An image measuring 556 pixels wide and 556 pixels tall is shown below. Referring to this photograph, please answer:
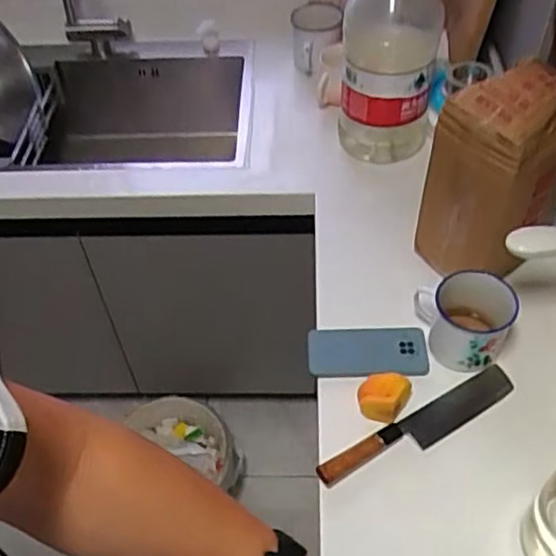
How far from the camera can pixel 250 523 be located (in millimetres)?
486

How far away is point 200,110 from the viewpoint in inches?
60.14

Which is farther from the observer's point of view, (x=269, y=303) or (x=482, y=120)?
(x=269, y=303)

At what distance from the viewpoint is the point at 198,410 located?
146.4 cm

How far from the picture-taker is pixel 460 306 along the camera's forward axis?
944mm

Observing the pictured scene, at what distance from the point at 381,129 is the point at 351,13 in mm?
216

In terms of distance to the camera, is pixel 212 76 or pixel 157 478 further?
pixel 212 76

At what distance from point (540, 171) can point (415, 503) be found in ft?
1.49

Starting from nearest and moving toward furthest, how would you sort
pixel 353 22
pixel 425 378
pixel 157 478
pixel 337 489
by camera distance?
pixel 157 478
pixel 337 489
pixel 425 378
pixel 353 22

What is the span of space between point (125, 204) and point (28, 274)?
0.948ft

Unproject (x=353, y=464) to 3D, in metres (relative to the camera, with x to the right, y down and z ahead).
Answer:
(0.094, 0.234, 0.802)

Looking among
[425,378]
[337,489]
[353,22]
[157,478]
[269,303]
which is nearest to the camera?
[157,478]

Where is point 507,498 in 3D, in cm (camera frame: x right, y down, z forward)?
(28.0, 26.8, 77.8)

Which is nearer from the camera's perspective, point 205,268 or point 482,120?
point 482,120

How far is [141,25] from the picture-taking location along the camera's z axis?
1.52m

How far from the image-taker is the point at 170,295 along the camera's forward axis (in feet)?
4.53

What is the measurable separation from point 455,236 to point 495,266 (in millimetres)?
72

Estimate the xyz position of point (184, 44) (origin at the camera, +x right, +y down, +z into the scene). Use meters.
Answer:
(-0.196, -0.483, 1.447)

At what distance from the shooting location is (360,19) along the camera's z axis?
119.5 centimetres

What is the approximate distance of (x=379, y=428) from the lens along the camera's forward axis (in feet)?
2.78

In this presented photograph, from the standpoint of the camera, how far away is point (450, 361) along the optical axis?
902mm

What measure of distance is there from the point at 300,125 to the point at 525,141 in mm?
693

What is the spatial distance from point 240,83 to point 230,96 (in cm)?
6.0
